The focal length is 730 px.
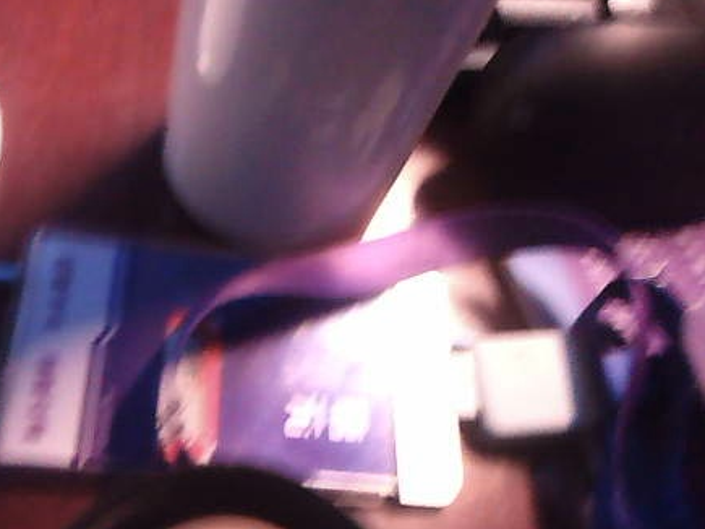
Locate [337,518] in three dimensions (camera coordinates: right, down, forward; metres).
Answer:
(-0.002, 0.042, 0.122)

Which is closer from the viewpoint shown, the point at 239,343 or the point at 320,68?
the point at 320,68

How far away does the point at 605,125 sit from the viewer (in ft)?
0.70

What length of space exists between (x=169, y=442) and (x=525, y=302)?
0.346 ft

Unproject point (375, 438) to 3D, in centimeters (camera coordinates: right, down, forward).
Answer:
(0.5, 4.1, 17.2)

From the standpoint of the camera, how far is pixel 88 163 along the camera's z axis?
19.5 cm

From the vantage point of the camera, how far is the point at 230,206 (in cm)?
18.3

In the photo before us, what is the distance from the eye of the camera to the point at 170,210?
0.19 metres

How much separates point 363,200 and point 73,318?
76mm

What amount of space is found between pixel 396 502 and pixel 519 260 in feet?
0.26

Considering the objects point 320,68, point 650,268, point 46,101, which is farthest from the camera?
point 650,268

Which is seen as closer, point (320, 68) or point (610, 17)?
point (320, 68)

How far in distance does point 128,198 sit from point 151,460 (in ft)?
0.24

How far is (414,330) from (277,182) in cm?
5.2

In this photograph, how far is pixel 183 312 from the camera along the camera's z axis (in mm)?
172

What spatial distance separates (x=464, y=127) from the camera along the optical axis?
23.5 cm

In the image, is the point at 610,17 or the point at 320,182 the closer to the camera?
the point at 320,182

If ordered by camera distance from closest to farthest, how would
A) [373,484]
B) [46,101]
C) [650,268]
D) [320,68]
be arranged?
[320,68] < [373,484] < [46,101] < [650,268]

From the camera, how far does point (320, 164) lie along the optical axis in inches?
6.58

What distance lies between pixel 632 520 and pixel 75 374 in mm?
131

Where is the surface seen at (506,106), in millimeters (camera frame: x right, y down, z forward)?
(42, -44, 210)

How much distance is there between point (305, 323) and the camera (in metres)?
0.18

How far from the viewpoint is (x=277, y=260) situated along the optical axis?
0.19 meters
